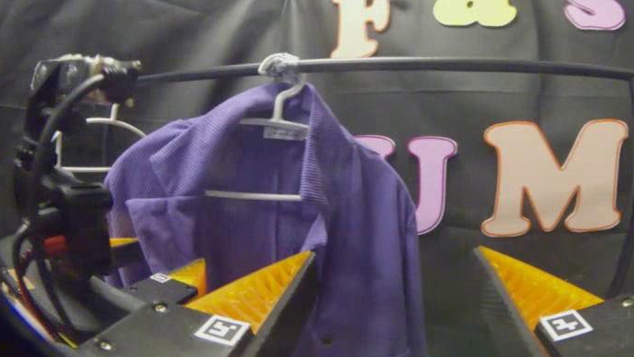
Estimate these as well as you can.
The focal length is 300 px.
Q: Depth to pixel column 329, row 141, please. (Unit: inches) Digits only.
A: 12.5
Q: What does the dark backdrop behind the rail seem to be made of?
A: It seems to be made of black fabric.
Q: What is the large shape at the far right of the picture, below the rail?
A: It is a letter M, in a pale peach colour with an orange edge.
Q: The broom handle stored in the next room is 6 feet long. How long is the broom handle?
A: 6 feet
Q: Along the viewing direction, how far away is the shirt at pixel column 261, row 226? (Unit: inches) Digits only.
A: 13.2
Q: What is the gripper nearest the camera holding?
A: Nothing; its jaws are open.
